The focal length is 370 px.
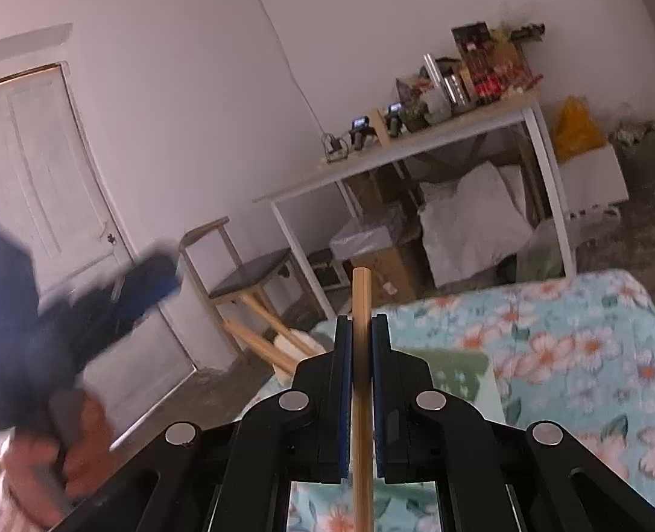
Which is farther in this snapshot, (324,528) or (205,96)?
(205,96)

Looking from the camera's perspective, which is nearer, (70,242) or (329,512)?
(329,512)

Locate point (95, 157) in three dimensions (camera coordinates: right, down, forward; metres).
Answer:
(-1.181, -0.508, 1.538)

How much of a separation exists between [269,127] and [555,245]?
1919 mm

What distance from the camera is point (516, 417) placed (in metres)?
0.30

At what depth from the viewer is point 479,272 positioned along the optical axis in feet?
5.22

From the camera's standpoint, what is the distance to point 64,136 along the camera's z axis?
1492 mm

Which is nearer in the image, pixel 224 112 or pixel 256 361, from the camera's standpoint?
pixel 256 361

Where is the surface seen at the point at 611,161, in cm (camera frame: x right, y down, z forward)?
(135.7, -48.7, 134.6)

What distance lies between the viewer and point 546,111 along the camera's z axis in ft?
5.61

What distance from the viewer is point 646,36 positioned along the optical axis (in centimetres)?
115.7

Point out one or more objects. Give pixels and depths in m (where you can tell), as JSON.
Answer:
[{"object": "floral-cloth table", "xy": [587, 361], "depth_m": 0.298}, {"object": "single wooden chopstick", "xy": [362, 445]}, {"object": "green holder", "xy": [458, 373], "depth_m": 0.240}]

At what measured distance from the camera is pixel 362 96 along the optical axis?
2.34 metres

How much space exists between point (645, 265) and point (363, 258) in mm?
1176

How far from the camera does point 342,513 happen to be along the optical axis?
0.945ft

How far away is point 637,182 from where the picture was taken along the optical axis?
1.38 metres

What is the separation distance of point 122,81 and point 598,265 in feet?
8.04

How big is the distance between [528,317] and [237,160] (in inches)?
80.42
